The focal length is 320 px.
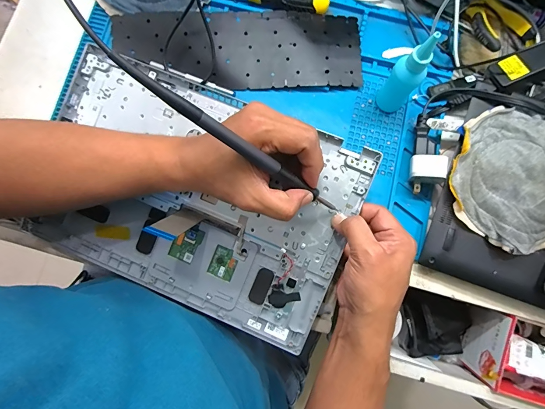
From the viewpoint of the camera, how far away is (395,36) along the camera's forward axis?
42.2 centimetres

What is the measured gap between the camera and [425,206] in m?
0.386

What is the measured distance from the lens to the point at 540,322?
0.372 metres

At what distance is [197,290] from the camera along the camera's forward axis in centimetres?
36.7

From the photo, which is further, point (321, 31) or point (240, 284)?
point (321, 31)

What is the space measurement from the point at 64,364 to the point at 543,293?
46.7 centimetres

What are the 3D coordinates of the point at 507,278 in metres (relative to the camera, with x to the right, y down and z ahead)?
(0.266, 0.084, 0.351)

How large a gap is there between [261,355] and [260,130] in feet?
1.160

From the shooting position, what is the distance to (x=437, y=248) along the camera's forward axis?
1.172 ft

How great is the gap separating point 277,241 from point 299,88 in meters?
0.199

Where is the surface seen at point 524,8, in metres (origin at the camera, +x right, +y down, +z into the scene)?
(0.328, -0.255, 0.402)

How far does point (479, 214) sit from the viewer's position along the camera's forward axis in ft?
1.149

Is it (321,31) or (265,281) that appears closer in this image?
(265,281)

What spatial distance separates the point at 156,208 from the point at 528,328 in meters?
0.521

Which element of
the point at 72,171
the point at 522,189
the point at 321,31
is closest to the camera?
the point at 72,171

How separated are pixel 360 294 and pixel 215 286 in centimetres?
16.4

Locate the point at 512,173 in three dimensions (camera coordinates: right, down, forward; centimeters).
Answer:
(26.8, -3.4, 34.5)

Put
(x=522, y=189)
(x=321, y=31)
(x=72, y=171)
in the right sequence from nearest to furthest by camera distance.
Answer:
1. (x=72, y=171)
2. (x=522, y=189)
3. (x=321, y=31)

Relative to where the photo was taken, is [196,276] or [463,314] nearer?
[196,276]

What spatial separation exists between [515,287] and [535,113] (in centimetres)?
20.3

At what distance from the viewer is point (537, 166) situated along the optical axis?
0.345 metres

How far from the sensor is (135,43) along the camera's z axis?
0.422m

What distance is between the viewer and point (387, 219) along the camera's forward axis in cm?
32.9
